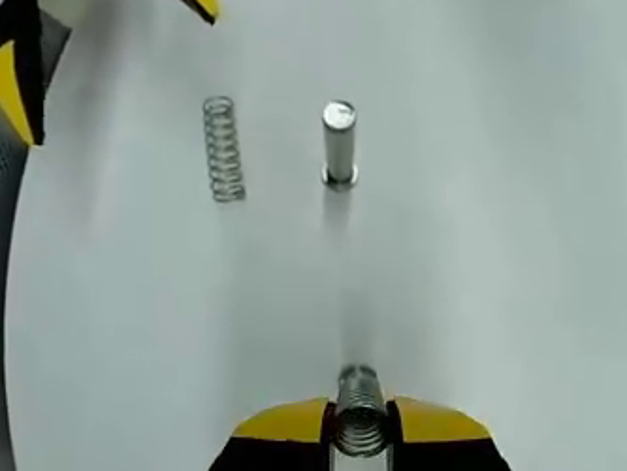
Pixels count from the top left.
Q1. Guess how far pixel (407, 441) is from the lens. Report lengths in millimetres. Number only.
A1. 80

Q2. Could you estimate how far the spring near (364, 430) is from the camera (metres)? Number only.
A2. 0.105

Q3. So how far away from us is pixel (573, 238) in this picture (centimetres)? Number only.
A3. 16.9

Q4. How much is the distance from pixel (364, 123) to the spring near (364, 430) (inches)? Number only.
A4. 5.5

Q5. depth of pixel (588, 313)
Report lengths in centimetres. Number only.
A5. 15.9

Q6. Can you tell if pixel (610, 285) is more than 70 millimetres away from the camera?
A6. yes

